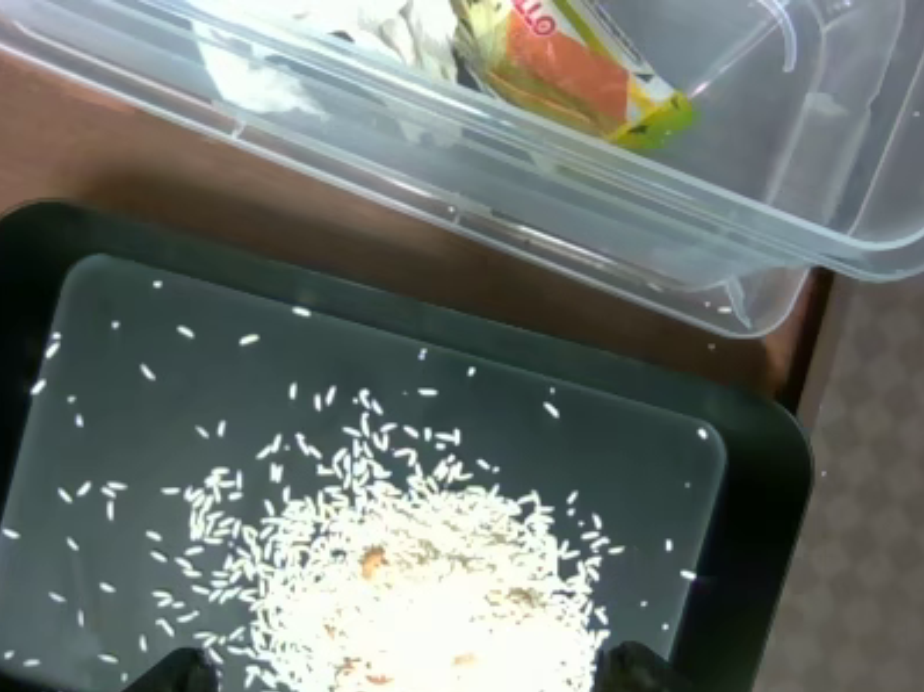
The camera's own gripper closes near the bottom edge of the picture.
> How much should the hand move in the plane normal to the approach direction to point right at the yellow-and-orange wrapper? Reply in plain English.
Slide 50 millimetres right and 73 millimetres up.
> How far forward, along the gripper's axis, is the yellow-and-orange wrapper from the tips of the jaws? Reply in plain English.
It's 210 millimetres.
